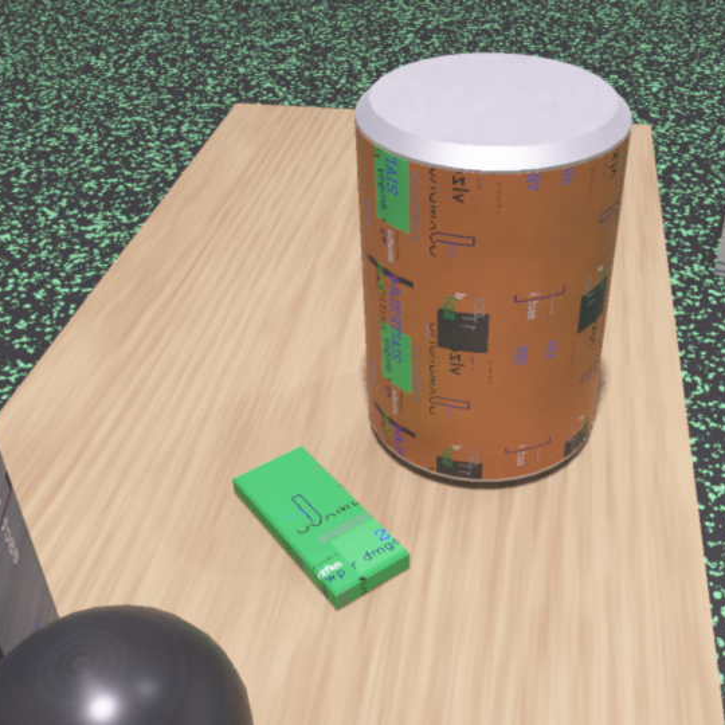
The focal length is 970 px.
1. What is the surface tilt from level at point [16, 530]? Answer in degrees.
roughly 90°
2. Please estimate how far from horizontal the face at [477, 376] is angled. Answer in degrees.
roughly 90°
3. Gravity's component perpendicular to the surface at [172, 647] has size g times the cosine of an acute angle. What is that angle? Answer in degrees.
roughly 36°
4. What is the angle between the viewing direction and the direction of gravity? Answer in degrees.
roughly 53°
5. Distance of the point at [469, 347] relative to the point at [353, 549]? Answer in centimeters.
roughly 6.4 cm
